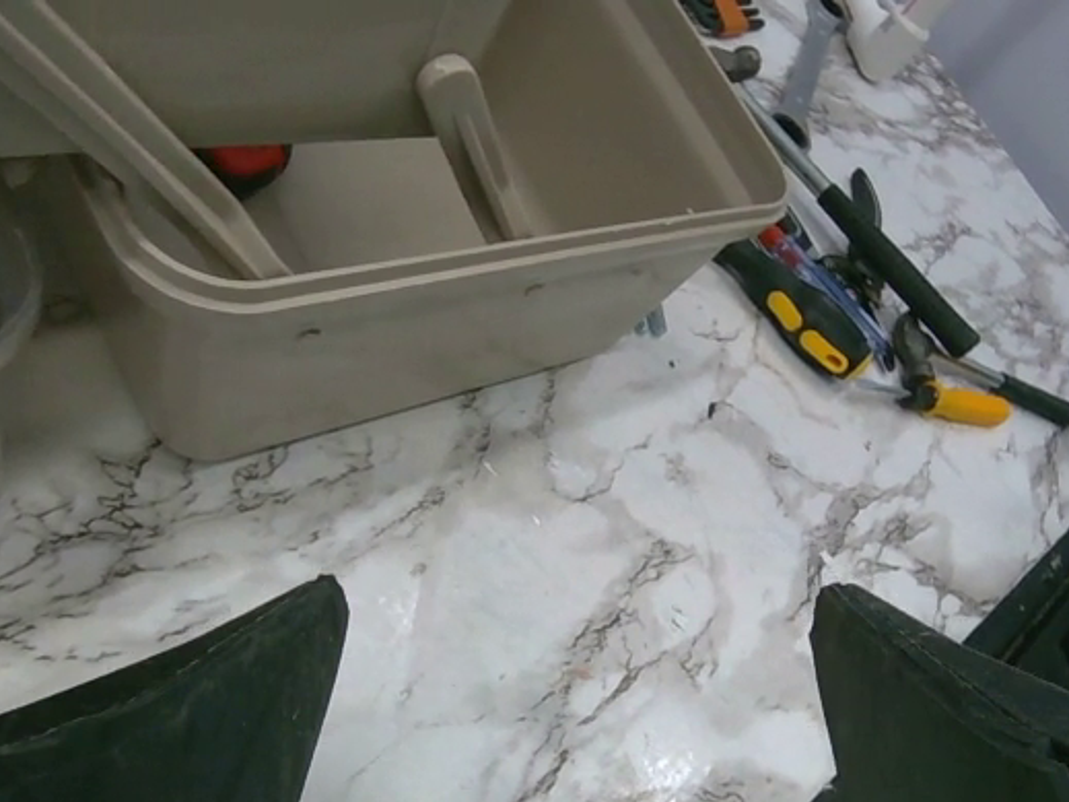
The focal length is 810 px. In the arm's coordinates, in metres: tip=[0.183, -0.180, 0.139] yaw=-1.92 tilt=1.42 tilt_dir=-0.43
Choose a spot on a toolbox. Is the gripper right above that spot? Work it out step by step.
Toolbox: pixel (396, 293)
Where the gripper would land: (398, 749)
Error right in the image ≈ -0.040 m
Error up in the image ≈ 0.077 m
Image right, in the arm's axes = (cos(yaw), sin(yaw)) = (cos(-1.92), sin(-1.92)) = (-0.342, -0.940)
Image up, in the arm's axes = (-sin(yaw), cos(yaw)) = (0.940, -0.342)
Move = error right × image right + error up × image up = -0.040 × (-0.342, -0.940) + 0.077 × (0.940, -0.342) = (0.086, 0.011) m
Goal = tip + move = (0.183, -0.180) + (0.086, 0.011) = (0.269, -0.169) m
Distance to move = √(0.086² + 0.011²) = 0.087 m
Lined up (within 0.02 m)? 0.087 ≥ 0.02, so no
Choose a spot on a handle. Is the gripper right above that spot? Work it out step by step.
Handle: pixel (868, 238)
Where the gripper would land: (398, 749)
Error right in the image ≈ 0.227 m
Error up in the image ≈ 0.312 m
Image right, in the arm's axes = (cos(yaw), sin(yaw)) = (cos(-1.92), sin(-1.92)) = (-0.342, -0.940)
Image up, in the arm's axes = (-sin(yaw), cos(yaw)) = (0.940, -0.342)
Move = error right × image right + error up × image up = 0.227 × (-0.342, -0.940) + 0.312 × (0.940, -0.342) = (0.216, -0.320) m
Goal = tip + move = (0.183, -0.180) + (0.216, -0.320) = (0.399, -0.500) m
Distance to move = √(0.216² + (-0.320)²) = 0.386 m
Lined up (within 0.02 m)? 0.386 ≥ 0.02, so no
